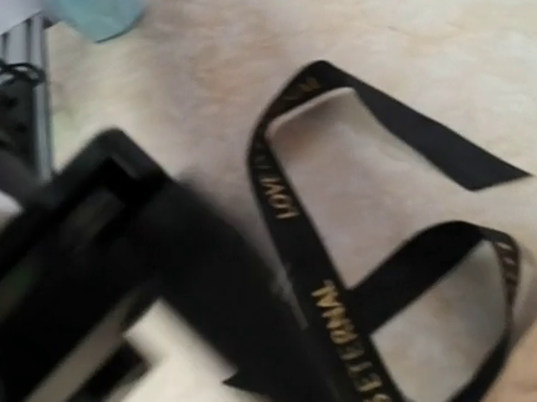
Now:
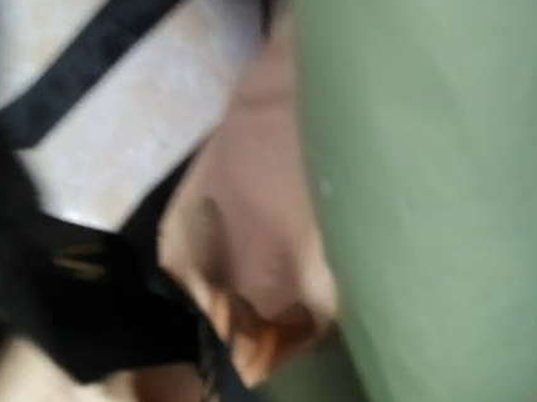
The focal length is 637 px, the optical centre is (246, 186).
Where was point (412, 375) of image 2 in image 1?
out of view
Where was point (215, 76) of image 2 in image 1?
[459, 350]
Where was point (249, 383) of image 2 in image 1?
out of view
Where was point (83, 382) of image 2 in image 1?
out of view
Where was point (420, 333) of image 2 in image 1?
out of view
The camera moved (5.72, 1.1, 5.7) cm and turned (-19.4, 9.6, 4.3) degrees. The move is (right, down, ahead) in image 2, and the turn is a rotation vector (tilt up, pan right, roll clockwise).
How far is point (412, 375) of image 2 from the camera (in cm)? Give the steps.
In image 1: out of view, so can't triangulate
Estimated depth: about 9.0 cm
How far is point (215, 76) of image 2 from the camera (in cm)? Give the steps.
In image 1: (459, 350)
Lens distortion: too large to triangulate
Estimated depth: about 22.1 cm
